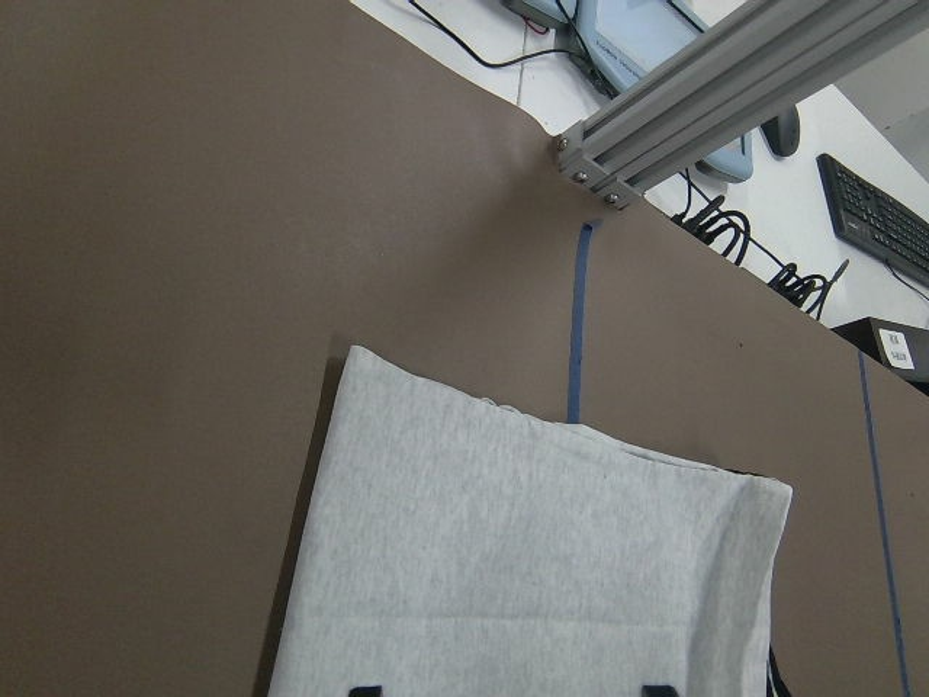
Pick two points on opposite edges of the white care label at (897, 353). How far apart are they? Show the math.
Actual size ≈ 4.8 cm
Endpoints: (890, 331), (903, 368)
Size in pixels = √((903 − 890)² + (368 − 331)²) = 39 px
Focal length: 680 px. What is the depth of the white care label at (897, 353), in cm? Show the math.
Distance = focal length × actual size / size in pixels = 680 × 4.8 / 39 = 83.7 cm
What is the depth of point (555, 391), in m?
0.413
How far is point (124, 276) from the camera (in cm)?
27.9
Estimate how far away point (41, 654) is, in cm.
22.6
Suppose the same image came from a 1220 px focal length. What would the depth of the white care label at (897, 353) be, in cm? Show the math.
Distance = focal length × actual size / size in pixels = 1220 × 4.8 / 39 = 150.2 cm
